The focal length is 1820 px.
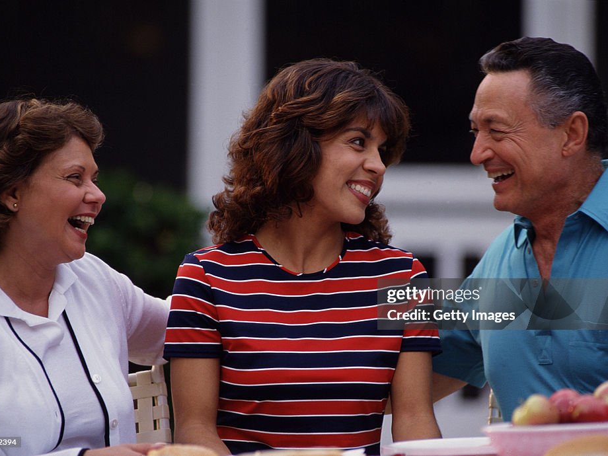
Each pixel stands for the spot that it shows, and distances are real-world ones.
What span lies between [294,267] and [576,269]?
0.90m

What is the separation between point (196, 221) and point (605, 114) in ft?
15.3

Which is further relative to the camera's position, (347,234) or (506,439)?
(347,234)

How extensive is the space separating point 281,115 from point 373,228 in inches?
23.5

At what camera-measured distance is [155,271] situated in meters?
9.93

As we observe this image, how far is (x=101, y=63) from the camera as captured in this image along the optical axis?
42.4 ft

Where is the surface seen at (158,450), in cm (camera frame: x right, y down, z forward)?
(-31, 47, 387)

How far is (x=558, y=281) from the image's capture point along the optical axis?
577 centimetres

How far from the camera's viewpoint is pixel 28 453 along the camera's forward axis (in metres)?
4.57

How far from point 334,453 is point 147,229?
21.6ft

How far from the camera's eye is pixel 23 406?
181 inches

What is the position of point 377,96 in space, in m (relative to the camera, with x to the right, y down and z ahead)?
(0.22, -0.40, 5.51)

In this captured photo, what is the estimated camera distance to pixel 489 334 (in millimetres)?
5892

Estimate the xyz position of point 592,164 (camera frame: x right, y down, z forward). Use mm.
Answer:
(943, -208, 5942)

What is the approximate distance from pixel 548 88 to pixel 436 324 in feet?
3.05

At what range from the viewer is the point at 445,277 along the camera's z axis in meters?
12.7

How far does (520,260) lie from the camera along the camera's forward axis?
602 centimetres

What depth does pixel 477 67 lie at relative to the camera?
13.2 metres

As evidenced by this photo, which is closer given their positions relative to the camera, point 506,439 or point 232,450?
point 506,439

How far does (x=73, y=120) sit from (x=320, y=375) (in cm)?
104

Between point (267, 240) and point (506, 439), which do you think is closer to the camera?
point (506, 439)
